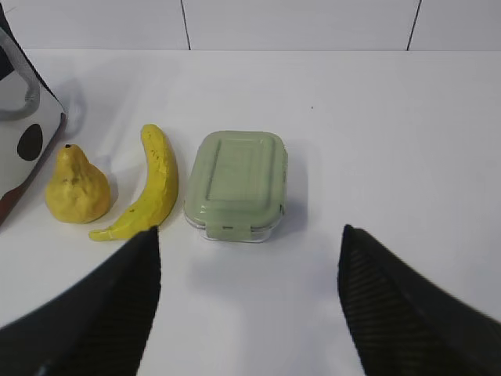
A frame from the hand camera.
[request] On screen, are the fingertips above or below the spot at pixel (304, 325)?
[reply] Above.
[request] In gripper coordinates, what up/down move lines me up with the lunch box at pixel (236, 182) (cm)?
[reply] 10.6 centimetres down.
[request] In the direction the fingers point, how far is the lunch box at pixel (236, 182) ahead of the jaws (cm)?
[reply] 27.0 centimetres.
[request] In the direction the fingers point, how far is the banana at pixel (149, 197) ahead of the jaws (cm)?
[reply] 28.8 centimetres.
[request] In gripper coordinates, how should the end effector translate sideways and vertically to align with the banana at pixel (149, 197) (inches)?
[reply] 4.2 inches left and 5.1 inches down.
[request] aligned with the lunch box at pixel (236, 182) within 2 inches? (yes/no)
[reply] No.
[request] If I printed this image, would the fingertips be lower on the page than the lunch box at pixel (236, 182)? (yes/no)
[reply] Yes.
